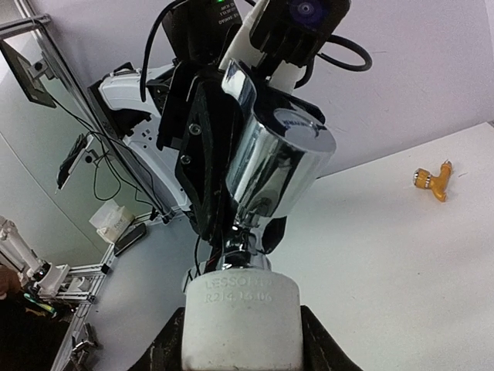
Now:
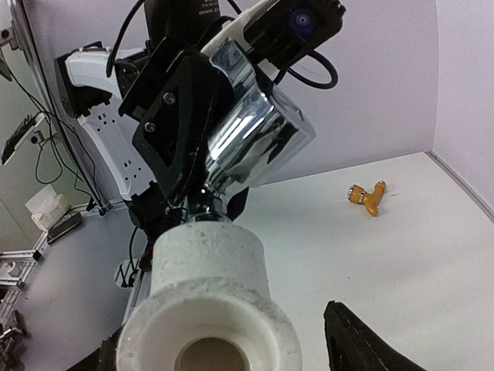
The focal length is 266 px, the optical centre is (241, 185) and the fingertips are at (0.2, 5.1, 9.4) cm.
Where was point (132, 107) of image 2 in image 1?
[167, 138]
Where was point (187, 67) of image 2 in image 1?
[202, 96]
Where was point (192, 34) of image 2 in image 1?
[215, 46]
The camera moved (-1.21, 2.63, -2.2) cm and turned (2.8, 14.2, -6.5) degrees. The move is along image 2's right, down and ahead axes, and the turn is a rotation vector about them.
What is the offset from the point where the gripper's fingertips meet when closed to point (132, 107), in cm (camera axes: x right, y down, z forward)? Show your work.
Same point in image 1: (167, 138)
Lens distortion: too large to triangulate
Depth by eye ≈ 16.3 cm
Right of the camera ≈ -7.3 cm
Down from the camera ≈ -5.3 cm
Offset = (right, down, depth) − fingertips = (-7.3, -5.3, 16.3) − (0.2, 5.1, 9.4) = (-7.5, -10.4, 6.9) cm
Between the fingers? no
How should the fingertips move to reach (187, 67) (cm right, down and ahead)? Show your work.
Same point in image 1: (202, 96)
Lens distortion: significant, but it mostly cancels in the depth
Corrected for the turn = (202, 96) rotated by (-2.8, -14.2, 6.5) degrees = (142, 97)
Disparity in x = 142 − 187 = -45 px
Pixels from centre = 142 − 241 = -99 px
Depth = (focal length × move right − pixels from centre × move ahead) / disparity = (266 × (-1.21) − (-99) × (-2.2)) / (-45) = (-321.86 − 217.8) / (-45) = -539.66 / (-45) = 12.0 cm
Right of the camera ≈ -2.6 cm
Down from the camera ≈ -5.8 cm
Offset = (right, down, depth) − fingertips = (-2.6, -5.8, 12.0) − (0.2, 5.1, 9.4) = (-2.8, -10.9, 2.6) cm
Between the fingers? no
